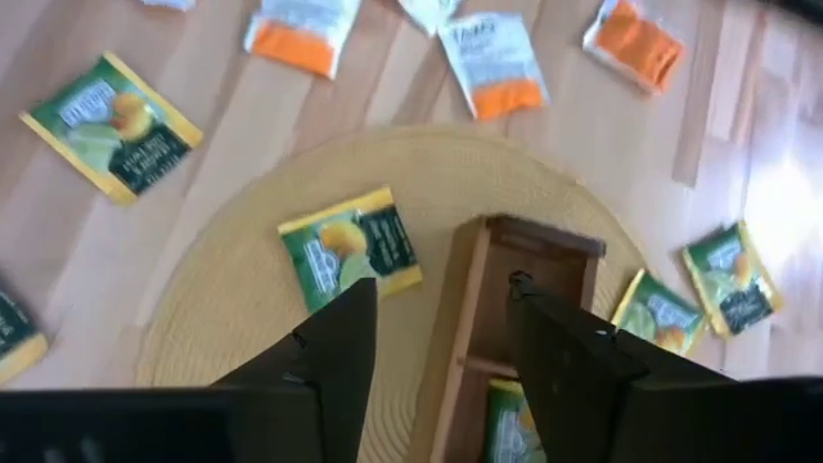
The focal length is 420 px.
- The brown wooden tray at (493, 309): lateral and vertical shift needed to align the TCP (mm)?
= 44 to the right, 92 down
